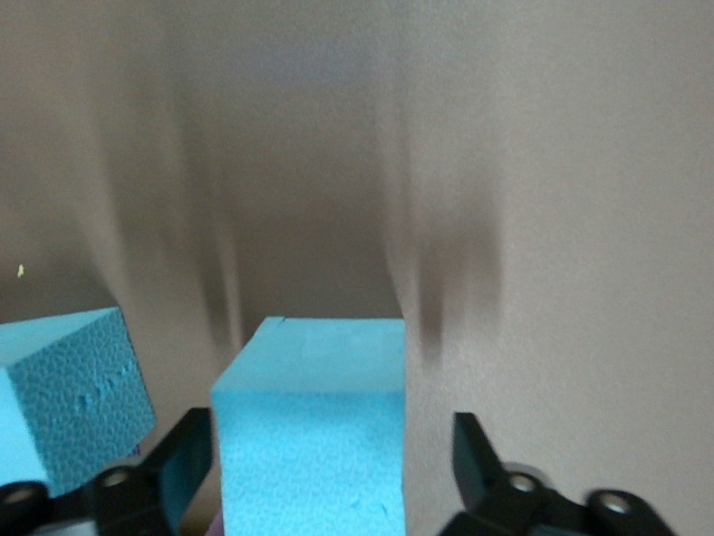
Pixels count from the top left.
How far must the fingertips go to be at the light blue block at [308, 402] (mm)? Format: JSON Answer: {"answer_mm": 51}
